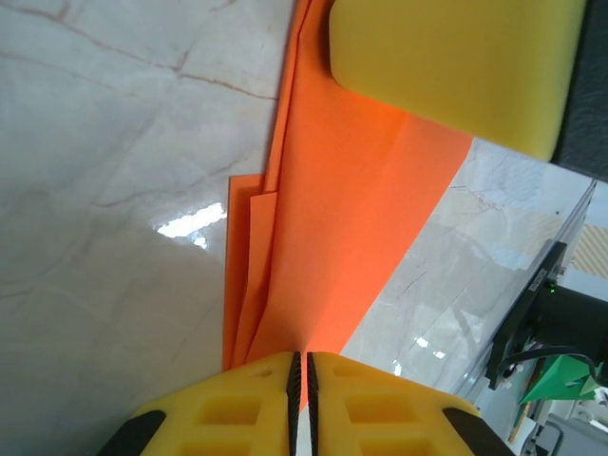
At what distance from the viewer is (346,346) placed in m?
0.12

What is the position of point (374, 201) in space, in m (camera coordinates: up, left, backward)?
(0.007, -0.020, -0.100)

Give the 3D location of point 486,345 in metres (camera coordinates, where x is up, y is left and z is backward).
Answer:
(-0.093, -0.152, -0.298)

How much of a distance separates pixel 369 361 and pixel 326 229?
0.07 meters

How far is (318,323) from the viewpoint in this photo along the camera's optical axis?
0.319 ft

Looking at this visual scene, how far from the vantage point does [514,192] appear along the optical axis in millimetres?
212

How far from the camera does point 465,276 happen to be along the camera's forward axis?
19.1 centimetres

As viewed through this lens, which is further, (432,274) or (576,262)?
(576,262)

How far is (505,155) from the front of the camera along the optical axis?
7.08 inches

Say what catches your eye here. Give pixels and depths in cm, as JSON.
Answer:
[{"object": "paper", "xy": [342, 218], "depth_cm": 9.0}]

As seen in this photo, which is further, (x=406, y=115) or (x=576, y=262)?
(x=576, y=262)

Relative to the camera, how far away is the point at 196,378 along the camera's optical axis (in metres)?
0.07

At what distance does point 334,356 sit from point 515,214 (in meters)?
0.20

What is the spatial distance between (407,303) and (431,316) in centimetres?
3.5

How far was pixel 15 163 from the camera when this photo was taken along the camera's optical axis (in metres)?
0.04

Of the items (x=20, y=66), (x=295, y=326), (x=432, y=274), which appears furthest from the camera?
(x=432, y=274)

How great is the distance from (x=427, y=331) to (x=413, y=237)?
0.219 feet

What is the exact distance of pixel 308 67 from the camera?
0.222 feet
